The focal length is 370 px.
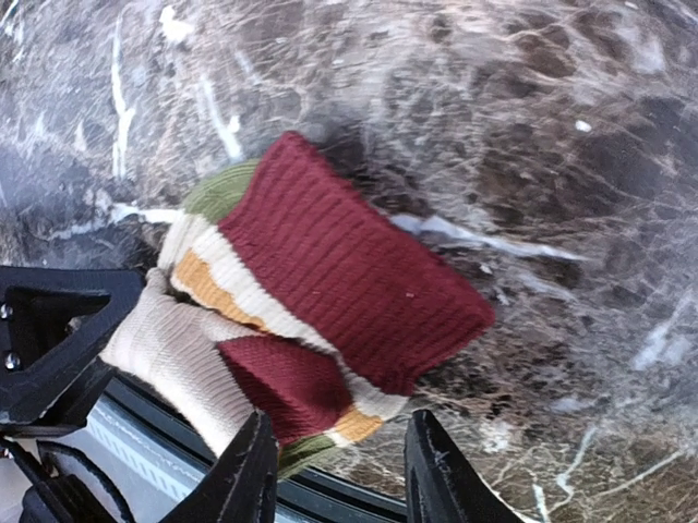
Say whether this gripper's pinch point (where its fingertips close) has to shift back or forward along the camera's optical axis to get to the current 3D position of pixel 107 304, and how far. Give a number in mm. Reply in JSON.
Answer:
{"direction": "forward", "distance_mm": 28}

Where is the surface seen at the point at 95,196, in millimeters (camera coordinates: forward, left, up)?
(150, 116, 31)

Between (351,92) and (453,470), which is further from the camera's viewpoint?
(351,92)

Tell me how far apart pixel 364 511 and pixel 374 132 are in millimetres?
160

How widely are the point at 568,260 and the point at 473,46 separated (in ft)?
0.194

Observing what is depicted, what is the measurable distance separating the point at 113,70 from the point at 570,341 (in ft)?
0.629

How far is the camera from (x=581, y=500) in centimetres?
10.3

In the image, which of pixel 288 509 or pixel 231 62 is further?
pixel 288 509

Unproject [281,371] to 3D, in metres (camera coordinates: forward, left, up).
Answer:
(0.105, 0.017, -0.032)

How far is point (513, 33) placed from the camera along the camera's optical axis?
0.072m

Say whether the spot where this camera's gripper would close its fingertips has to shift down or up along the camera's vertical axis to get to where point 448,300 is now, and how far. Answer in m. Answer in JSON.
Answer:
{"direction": "up", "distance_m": 0.042}

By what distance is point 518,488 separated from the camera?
0.366 ft

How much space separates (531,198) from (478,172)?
15 millimetres

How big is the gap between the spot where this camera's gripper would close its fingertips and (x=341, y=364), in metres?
0.026

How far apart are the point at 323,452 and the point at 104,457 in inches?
11.00

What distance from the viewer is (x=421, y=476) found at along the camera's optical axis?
81 mm

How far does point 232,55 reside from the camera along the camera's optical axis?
10.1cm

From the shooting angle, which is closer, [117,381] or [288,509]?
[288,509]

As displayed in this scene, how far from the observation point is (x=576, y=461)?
3.90 inches

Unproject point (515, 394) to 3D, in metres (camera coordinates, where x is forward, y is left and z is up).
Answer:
(0.101, -0.054, -0.041)

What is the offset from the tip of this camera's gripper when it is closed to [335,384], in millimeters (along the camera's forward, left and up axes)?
(13, 1, 15)

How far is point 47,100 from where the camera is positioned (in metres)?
0.148

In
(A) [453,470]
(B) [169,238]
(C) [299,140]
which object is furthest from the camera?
(B) [169,238]

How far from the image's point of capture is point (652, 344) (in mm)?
79

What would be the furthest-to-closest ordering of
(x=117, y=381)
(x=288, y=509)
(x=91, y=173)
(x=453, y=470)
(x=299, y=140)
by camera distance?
(x=117, y=381) > (x=288, y=509) > (x=91, y=173) > (x=299, y=140) > (x=453, y=470)

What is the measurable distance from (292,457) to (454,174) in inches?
4.23

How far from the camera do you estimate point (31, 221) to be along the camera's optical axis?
191 millimetres
